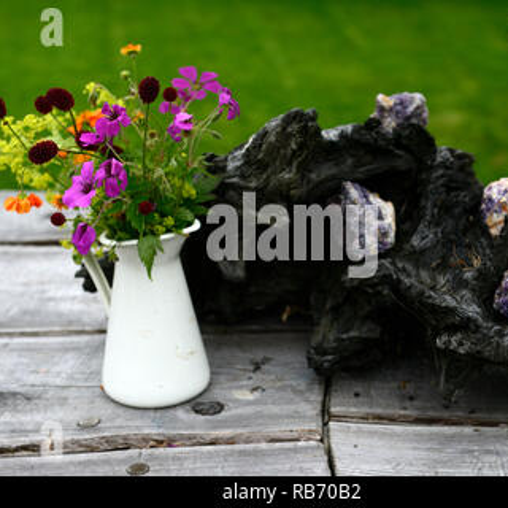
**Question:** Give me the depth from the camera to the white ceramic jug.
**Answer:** 111.4 cm

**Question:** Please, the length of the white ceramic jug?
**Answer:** 15.4 cm

